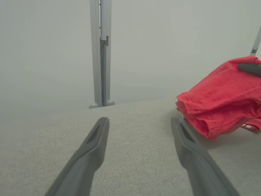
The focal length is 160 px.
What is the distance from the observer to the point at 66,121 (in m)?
0.313

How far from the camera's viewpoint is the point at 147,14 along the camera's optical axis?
0.632 metres

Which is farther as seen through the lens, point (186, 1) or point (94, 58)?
point (186, 1)

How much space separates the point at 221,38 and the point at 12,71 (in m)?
0.969

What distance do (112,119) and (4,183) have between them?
188mm

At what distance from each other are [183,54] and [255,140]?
0.596m

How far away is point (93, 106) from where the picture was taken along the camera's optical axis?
0.681 m

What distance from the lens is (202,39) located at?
0.795m

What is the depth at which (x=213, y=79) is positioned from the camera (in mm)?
261

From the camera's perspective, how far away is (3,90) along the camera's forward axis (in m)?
0.526

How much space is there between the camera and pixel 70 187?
55mm

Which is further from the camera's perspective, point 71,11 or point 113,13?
point 113,13

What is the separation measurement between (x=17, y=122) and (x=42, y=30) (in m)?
0.331

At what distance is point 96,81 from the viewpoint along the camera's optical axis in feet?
2.146

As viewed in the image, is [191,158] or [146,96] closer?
[191,158]

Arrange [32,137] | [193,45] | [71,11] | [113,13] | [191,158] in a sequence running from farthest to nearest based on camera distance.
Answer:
[193,45] → [113,13] → [71,11] → [32,137] → [191,158]

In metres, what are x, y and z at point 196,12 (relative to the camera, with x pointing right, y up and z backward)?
(0.303, 0.393, -0.718)

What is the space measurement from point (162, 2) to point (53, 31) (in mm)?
422

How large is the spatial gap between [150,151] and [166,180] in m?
0.053

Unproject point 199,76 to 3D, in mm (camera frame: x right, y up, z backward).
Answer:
(407, 128, -898)

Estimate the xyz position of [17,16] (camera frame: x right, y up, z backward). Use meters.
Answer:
(-0.320, 0.231, -0.476)

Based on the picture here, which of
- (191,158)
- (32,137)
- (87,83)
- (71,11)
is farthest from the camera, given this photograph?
(87,83)

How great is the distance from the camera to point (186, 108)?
0.247 metres
